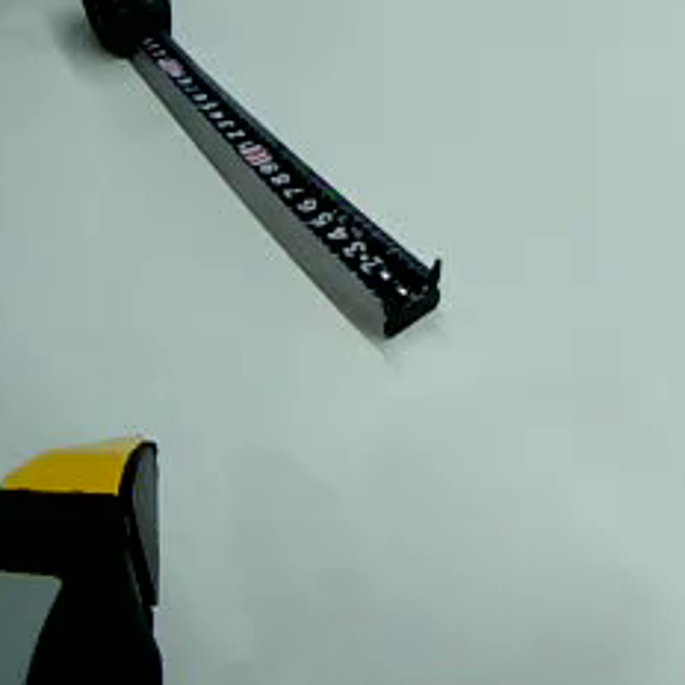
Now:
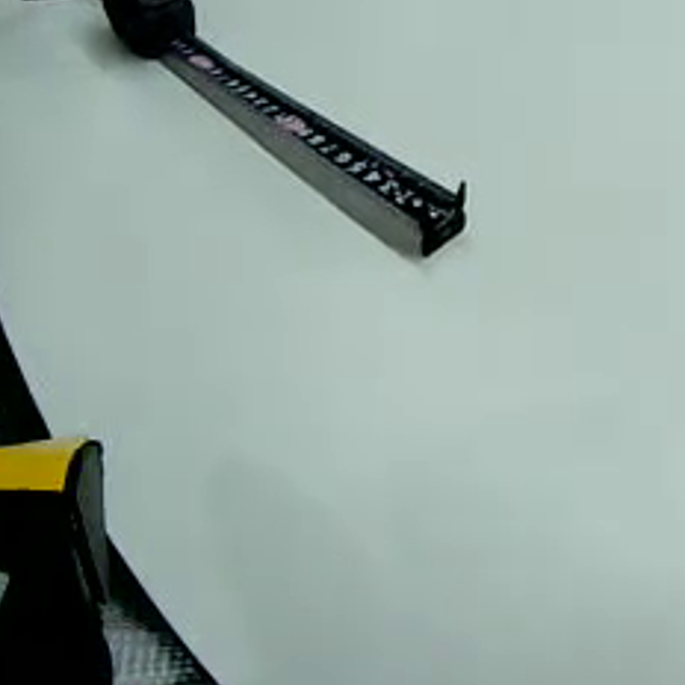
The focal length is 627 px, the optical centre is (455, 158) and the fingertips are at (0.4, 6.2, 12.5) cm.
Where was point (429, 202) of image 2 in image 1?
[399, 275]
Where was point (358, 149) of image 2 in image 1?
[326, 196]
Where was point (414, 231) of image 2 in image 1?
[378, 309]
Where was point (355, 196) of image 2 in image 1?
[317, 256]
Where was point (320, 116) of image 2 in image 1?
[288, 150]
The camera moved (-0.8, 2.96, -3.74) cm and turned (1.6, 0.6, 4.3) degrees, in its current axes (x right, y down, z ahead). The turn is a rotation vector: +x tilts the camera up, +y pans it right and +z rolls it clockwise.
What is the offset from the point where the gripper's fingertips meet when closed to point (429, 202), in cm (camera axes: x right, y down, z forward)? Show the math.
Same point in image 1: (399, 275)
Lens distortion: small
Corrected for the turn = (399, 275) rotated by (-1.6, -0.6, -4.3) degrees = (402, 297)
Disparity in y = 297 - 202 = 95 px
Pixels from centre = 297 - 158 = 139 px
Depth = (focal length * move down - pixels from centre * move ahead) / disparity = (627 * 2.96 - 139 * (-3.74)) / 95 = (1855.92 - (-519.86)) / 95 = 2375.78 / 95 = 25.0 cm
Right of the camera = (x - centre x) * depth / focal length = (429 - 455) * 25.0 / 627 = -1.0 cm
Down from the camera = (y - centre y) * depth / focal length = (202 - 158) * 25.0 / 627 = 1.8 cm
From the fingertips = (right, down, depth) - fingertips = (-1.0, 1.8, 25.0) - (0.4, 6.2, 12.5) = (-1.4, -4.4, 12.5) cm
Would the fingertips close on that exact spot? no
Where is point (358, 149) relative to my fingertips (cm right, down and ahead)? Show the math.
Same point in image 1: (326, 196)
Lens distortion: small
Corrected for the turn = (326, 196) rotated by (-1.6, -0.6, -4.3) degrees = (323, 224)
Disparity in y = 224 - 149 = 75 px
Pixels from centre = 224 - 158 = 66 px
Depth = (focal length * move down - pixels from centre * move ahead) / disparity = (627 * 2.96 - 66 * (-3.74)) / 75 = (1855.92 - (-246.84)) / 75 = 2102.76 / 75 = 28.0 cm
Right of the camera = (x - centre x) * depth / focal length = (358 - 455) * 28.0 / 627 = -4.3 cm
Down from the camera = (y - centre y) * depth / focal length = (149 - 158) * 28.0 / 627 = -0.4 cm
From the fingertips = (right, down, depth) - fingertips = (-4.3, -0.4, 28.0) - (0.4, 6.2, 12.5) = (-4.7, -6.6, 15.5) cm
Would the fingertips close on that exact spot? no
